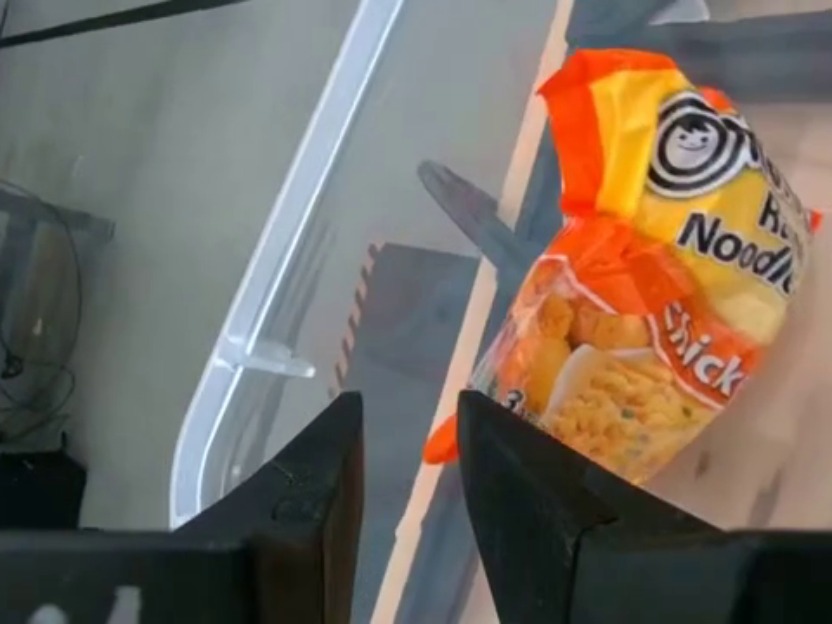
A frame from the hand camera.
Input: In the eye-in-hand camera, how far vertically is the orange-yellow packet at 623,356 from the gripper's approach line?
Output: Up by 0.1cm.
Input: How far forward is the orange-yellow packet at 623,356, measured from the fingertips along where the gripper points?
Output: Roughly 2.4cm.
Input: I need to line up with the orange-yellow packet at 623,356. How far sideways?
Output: Right by 5.0cm.
